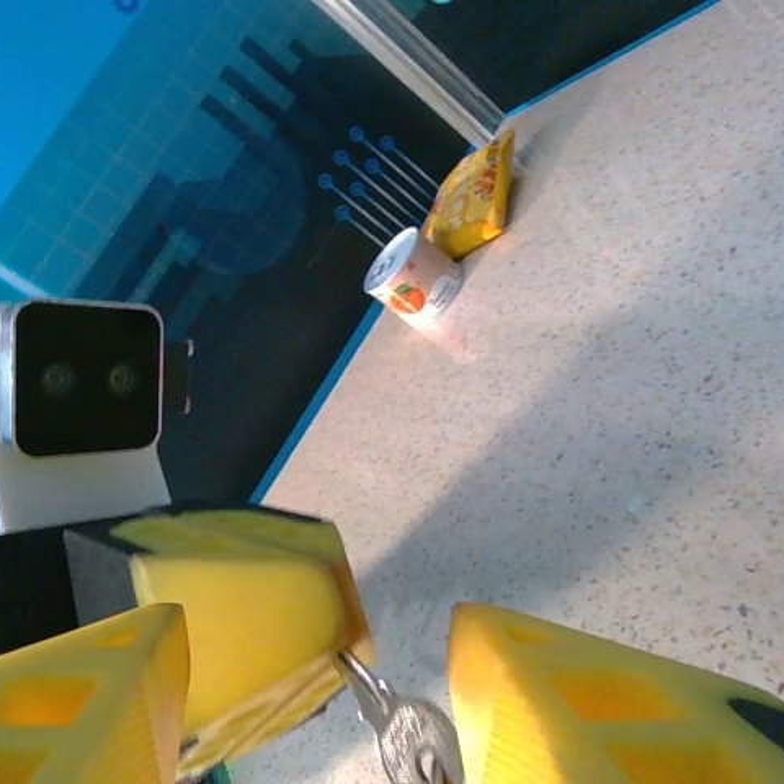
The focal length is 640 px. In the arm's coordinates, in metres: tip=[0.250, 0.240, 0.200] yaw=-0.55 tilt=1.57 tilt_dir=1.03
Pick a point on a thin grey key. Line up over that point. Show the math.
Thin grey key: pixel (410, 737)
Where the gripper would land: (425, 699)
Error right in the image ≈ -0.006 m
Error up in the image ≈ -0.001 m
Image right, in the arm's axes = (cos(yaw), sin(yaw)) = (cos(-0.55), sin(-0.55)) = (0.853, -0.523)
Image up, in the arm's axes = (-sin(yaw), cos(yaw)) = (0.523, 0.853)
Move = error right × image right + error up × image up = -0.006 × (0.853, -0.523) + (-0.001) × (0.523, 0.853) = (-0.006, 0.002) m
New position = tip + move = (0.250, 0.240) + (-0.006, 0.002) = (0.244, 0.242) m
Length of the move = √((-0.006)² + 0.002²) = 0.006 m
Lined up to begin with (within 0.02 m)? 0.006 < 0.02, so yes
